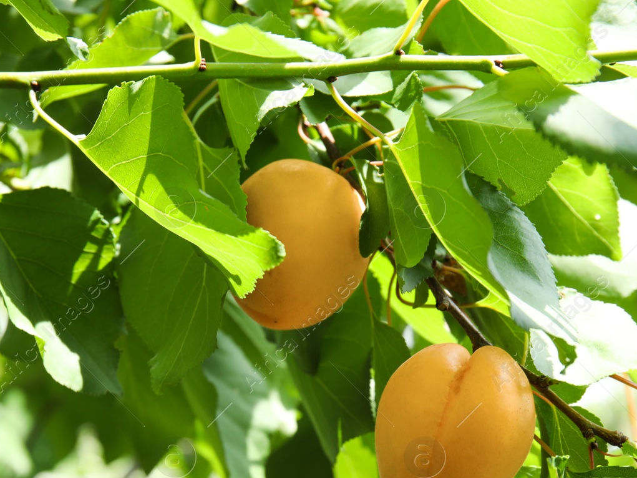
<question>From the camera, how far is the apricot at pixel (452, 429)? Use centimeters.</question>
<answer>About 25.8 centimeters.</answer>
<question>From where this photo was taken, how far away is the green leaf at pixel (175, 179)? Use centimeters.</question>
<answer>Looks like 25.4 centimeters.</answer>
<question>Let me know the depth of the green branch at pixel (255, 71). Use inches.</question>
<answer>It's roughly 10.4 inches from the lens.</answer>
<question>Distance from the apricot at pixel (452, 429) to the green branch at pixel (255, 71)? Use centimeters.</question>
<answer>About 10.4 centimeters.</answer>
